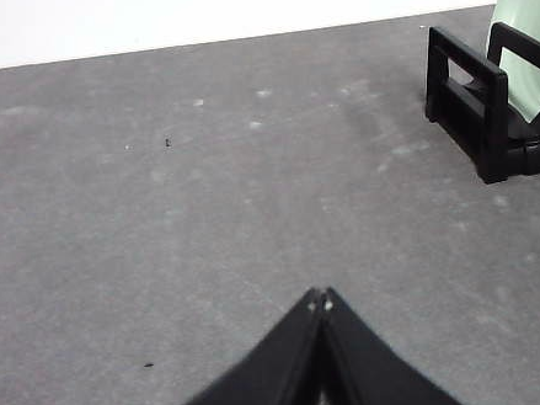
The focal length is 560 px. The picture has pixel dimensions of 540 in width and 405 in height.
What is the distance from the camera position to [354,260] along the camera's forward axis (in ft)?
1.073

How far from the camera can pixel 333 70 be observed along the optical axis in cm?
59.5

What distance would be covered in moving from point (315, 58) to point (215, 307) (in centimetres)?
39.8

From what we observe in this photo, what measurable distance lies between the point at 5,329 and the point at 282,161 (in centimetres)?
21.8

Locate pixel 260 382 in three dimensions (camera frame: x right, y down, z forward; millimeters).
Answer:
(-1, 28, 88)

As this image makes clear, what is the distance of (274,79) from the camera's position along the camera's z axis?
1.943 feet

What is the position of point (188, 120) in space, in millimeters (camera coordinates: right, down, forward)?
(-75, -77, 526)

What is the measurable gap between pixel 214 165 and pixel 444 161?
17.9 centimetres

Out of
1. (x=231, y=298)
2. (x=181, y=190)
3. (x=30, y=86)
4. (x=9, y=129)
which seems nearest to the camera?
(x=231, y=298)

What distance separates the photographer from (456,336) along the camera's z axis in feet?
0.882

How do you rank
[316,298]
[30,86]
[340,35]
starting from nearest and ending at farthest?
[316,298], [30,86], [340,35]

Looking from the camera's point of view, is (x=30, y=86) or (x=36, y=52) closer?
(x=30, y=86)

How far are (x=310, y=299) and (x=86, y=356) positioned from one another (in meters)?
0.206

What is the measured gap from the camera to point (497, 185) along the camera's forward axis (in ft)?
1.231

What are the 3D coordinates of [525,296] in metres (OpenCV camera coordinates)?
(0.134, 0.049, 0.285)

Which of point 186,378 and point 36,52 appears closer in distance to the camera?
point 186,378

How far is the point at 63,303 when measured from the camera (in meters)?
0.330

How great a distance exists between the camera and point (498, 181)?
1.241ft

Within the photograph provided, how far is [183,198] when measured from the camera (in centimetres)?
40.9

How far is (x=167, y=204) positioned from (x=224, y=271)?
9.2 cm

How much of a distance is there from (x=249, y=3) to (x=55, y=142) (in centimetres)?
32.5

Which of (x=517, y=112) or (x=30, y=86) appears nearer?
(x=517, y=112)

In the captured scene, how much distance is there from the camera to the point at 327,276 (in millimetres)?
319
